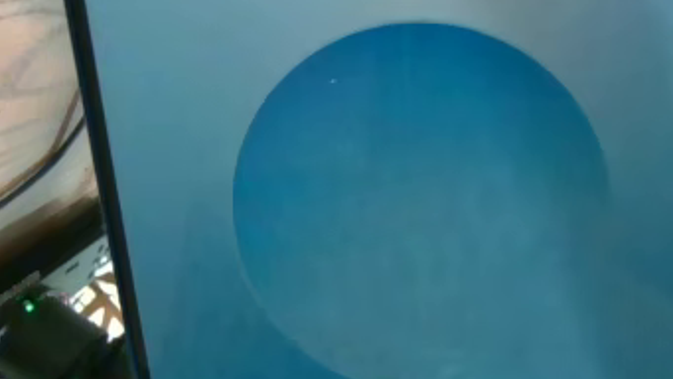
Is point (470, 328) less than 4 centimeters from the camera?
No.

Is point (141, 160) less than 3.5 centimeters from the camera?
No.

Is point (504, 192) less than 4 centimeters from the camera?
No.

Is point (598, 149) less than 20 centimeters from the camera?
Yes.

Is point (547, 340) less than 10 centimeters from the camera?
Yes.

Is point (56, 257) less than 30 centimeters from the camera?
No.

